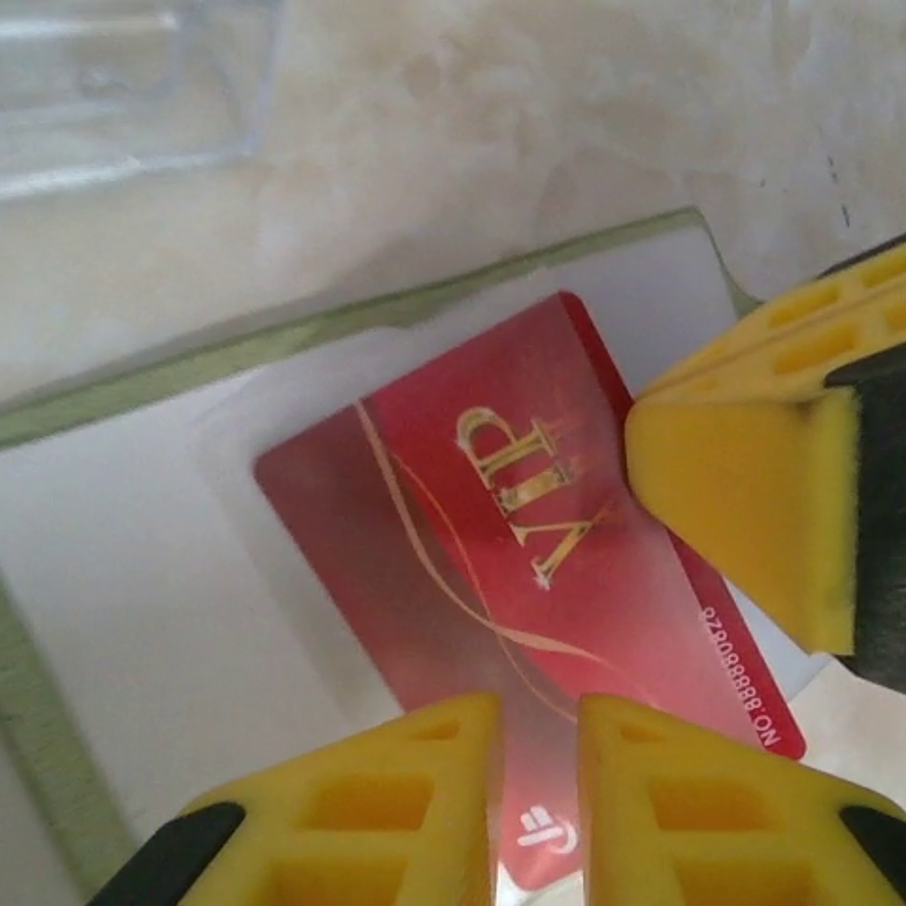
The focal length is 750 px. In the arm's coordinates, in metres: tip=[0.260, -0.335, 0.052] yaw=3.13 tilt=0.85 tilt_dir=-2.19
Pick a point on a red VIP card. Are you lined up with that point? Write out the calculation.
Red VIP card: pixel (461, 510)
Going straight down, the gripper lands at: (420, 702)
Offset right in the image ~ -0.005 m (measured parallel to the ground, though from here the point appears right of the landing spot)
Offset up in the image ~ 0.029 m
Image right, in the arm's axes = (cos(yaw), sin(yaw)) = (cos(3.13), sin(3.13)) = (-1.000, 0.012)
Image up, in the arm's axes = (-sin(yaw), cos(yaw)) = (-0.012, -1.000)
Move = offset right * image right + offset up * image up = -0.005 * (-1.000, 0.012) + 0.029 * (-0.012, -1.000) = (0.005, -0.029) m
Target = tip + move = (0.260, -0.335) + (0.005, -0.029) = (0.265, -0.364) m
Distance to move = sqrt(0.005**2 + (-0.029)**2) = 0.029 m
Lined up (within 0.02 m)? 0.029 >= 0.02, so no
